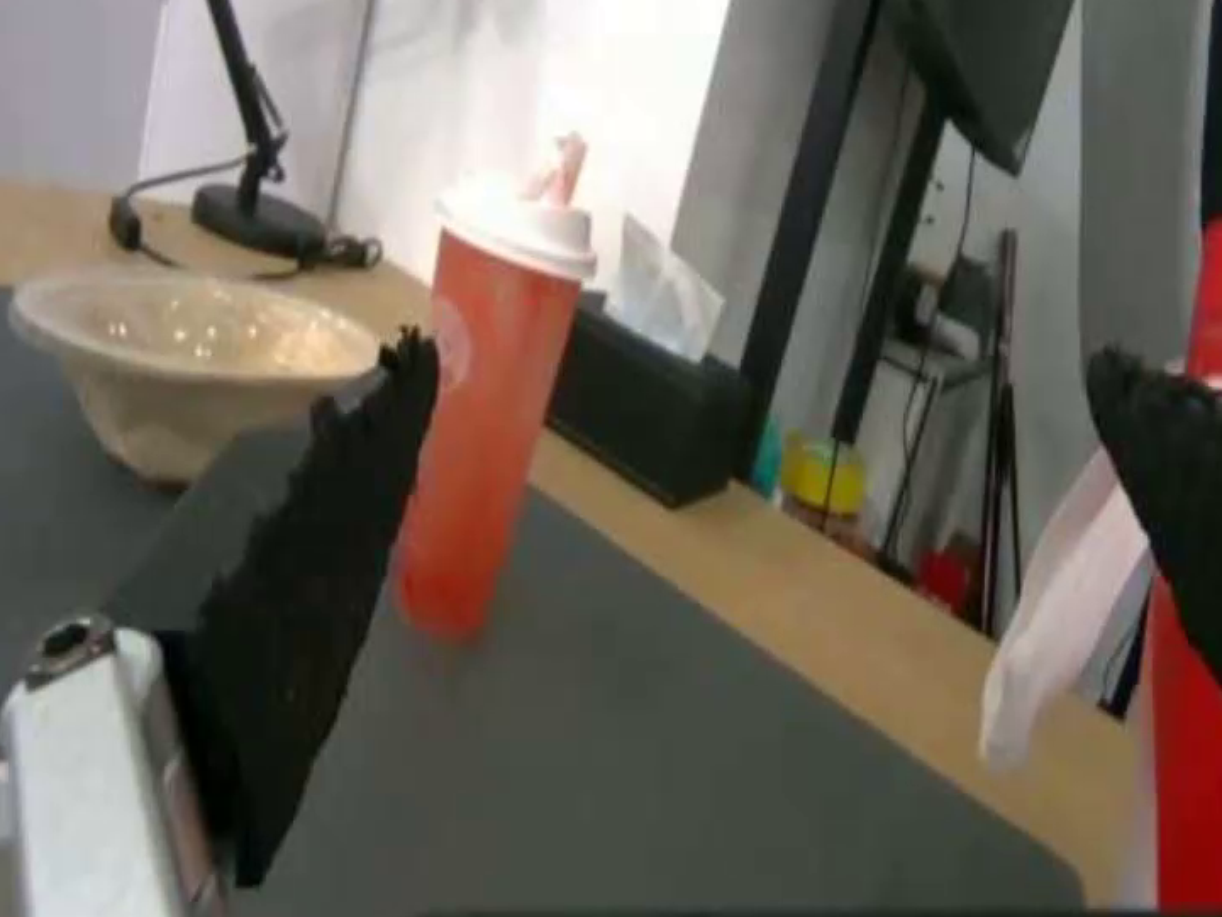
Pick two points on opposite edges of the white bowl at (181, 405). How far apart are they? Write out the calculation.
Actual span ~ 13.0 cm
Edges: (169, 482), (202, 277)
Span in the image = sqrt((202 - 169)**2 + (482 - 277)**2) = 208 px
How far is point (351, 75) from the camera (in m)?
1.141
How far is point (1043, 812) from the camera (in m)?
0.564
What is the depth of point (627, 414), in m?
0.772
